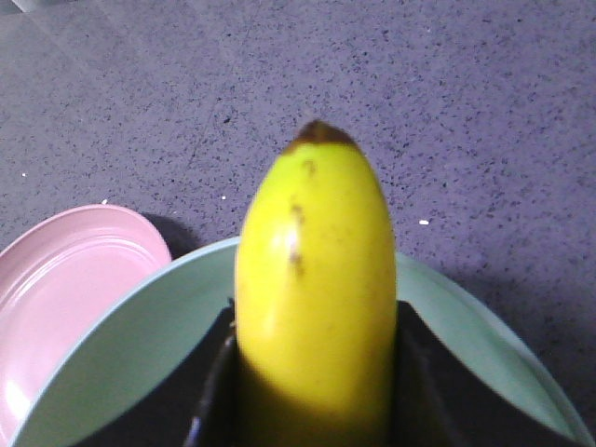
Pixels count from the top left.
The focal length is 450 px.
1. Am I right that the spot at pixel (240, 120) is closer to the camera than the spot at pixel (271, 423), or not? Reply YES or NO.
NO.
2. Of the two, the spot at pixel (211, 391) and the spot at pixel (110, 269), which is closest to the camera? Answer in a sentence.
Of the spot at pixel (110, 269) and the spot at pixel (211, 391), the one nearer the lens is the spot at pixel (211, 391).
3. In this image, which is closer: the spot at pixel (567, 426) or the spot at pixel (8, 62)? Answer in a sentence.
Between the spot at pixel (567, 426) and the spot at pixel (8, 62), the one more in the foreground is the spot at pixel (567, 426).
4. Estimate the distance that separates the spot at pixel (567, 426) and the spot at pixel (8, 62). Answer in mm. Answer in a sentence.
Taking depth into account, the spot at pixel (567, 426) and the spot at pixel (8, 62) are 694 millimetres apart.
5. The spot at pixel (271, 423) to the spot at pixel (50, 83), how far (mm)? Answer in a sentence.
The distance of the spot at pixel (271, 423) from the spot at pixel (50, 83) is about 540 millimetres.
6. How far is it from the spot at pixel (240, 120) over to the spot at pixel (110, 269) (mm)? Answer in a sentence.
The Euclidean distance from the spot at pixel (240, 120) to the spot at pixel (110, 269) measures 148 millimetres.
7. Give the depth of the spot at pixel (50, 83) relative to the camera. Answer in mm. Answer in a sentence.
From the look of it, the spot at pixel (50, 83) is 516 millimetres from the camera.
